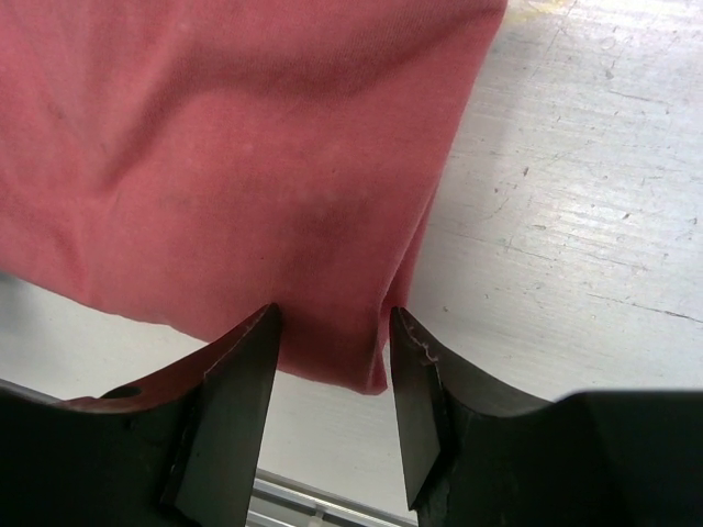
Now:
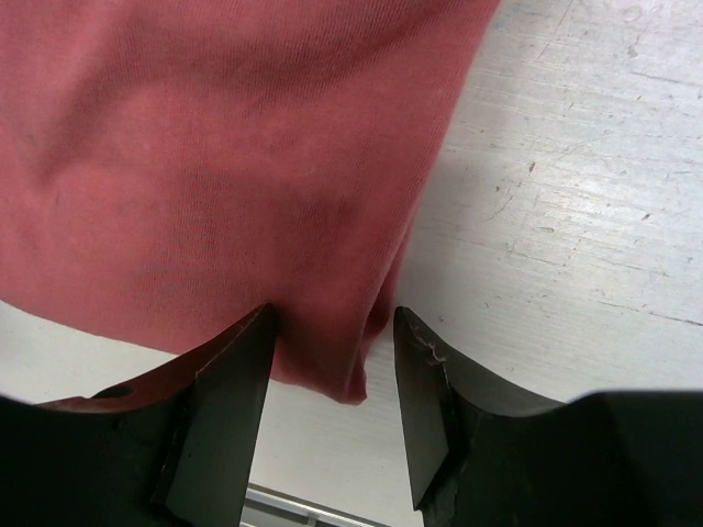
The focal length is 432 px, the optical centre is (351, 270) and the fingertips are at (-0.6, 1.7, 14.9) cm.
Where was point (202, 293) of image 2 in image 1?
[231, 284]
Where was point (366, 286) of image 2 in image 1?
[380, 276]
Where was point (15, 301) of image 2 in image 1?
[68, 290]
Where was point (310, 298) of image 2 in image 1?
[328, 292]
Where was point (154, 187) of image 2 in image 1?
[189, 184]
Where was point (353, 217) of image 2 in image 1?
[370, 216]
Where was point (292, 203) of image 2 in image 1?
[316, 203]
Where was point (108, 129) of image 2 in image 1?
[167, 132]
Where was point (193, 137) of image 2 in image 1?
[230, 142]
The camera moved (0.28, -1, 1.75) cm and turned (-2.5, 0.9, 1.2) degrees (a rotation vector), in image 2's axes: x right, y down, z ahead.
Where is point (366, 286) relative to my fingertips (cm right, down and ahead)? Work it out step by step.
In image 1: (380, 276)
Lens distortion: small
With the camera's turn undone = (380, 276) rotated by (2.5, -0.9, -1.2) degrees = (373, 257)
Parallax in y = 257 − 286 = -29 px
Pixels from centre = 257 − 270 = -13 px
Depth = (focal length × move down − pixels from centre × move ahead) / parallax = (432 × (-1) − (-13) × 1.75) / (-29) = (-432 − (-22.75)) / (-29) = -409.25 / (-29) = 14.1 cm
Right of the camera = (x − centre x) × depth / focal length = (366 − 351) × 14.1 / 432 = 0.5 cm
Down from the camera = (y − centre y) × depth / focal length = (286 − 270) × 14.1 / 432 = 0.5 cm
Offset = (right, down, depth) − fingertips = (0.5, 0.5, 14.1) − (-0.6, 1.7, 14.9) = (1.1, -1.2, -0.8) cm
Would the fingertips close on that exact spot? maybe
